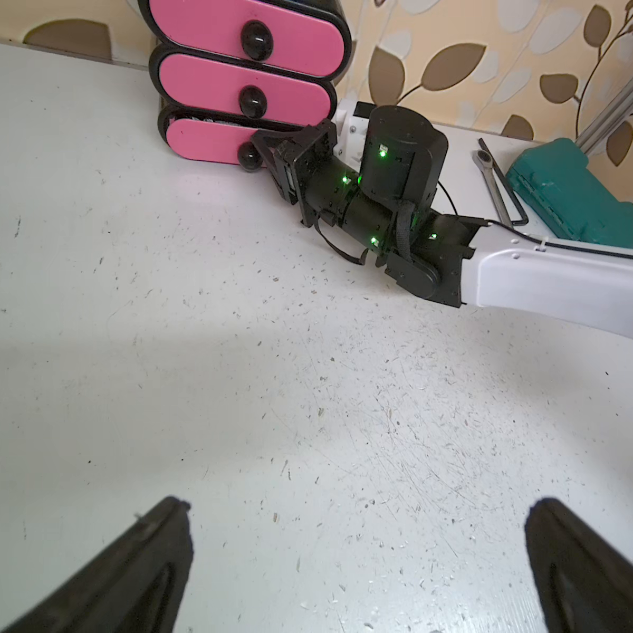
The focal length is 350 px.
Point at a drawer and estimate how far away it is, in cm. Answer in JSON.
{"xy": [284, 34], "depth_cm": 34.7}
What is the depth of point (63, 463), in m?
0.271
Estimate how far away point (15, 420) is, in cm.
27.3
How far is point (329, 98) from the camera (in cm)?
41.5
